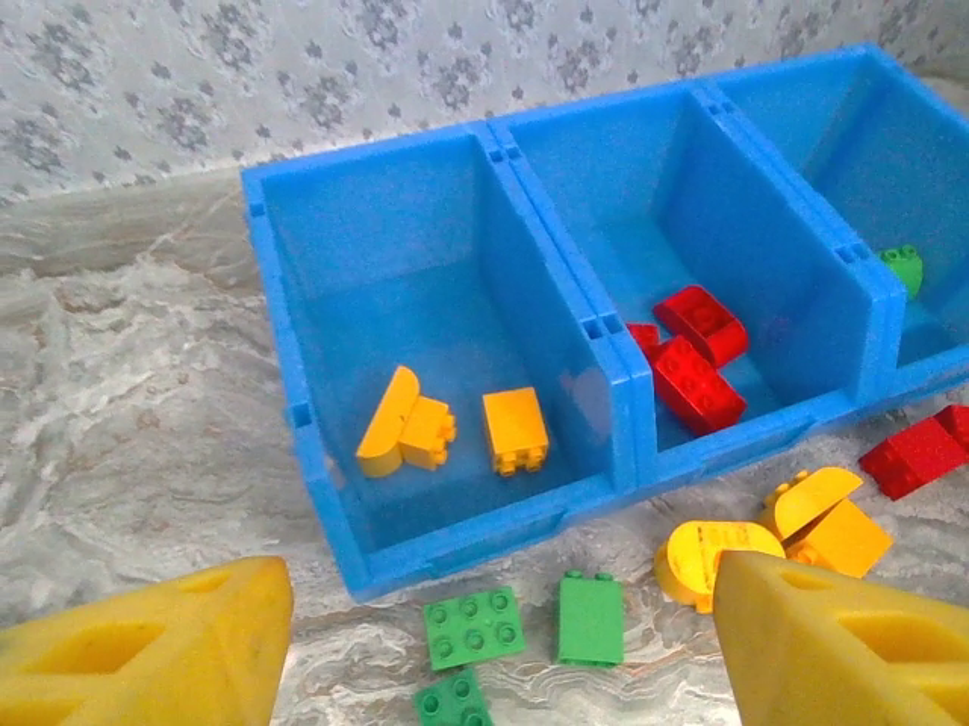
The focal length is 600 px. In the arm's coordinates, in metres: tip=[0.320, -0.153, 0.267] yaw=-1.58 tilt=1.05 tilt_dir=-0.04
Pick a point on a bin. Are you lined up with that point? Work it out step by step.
Bin: at (454, 552)
Spot straight below the gripper: (481, 709)
Gap right in the picture ≈ -0.015 m
Gap up in the picture ≈ 0.066 m
Picture right, in the arm's axes = (cos(yaw), sin(yaw)) = (cos(-1.58), sin(-1.58)) = (-0.009, -1.000)
Picture up, in the arm's axes = (-sin(yaw), cos(yaw)) = (1.000, -0.009)
Move = gap right · picture right + gap up · picture up = -0.015 · (-0.009, -1.000) + 0.066 · (1.000, -0.009) = (0.066, 0.014) m
Target = tip + move = (0.320, -0.153) + (0.066, 0.014) = (0.386, -0.139) m
Length of the move = √(0.066² + 0.014²) = 0.067 m
Lined up (within 0.02 m)? 0.067 ≥ 0.02, so no
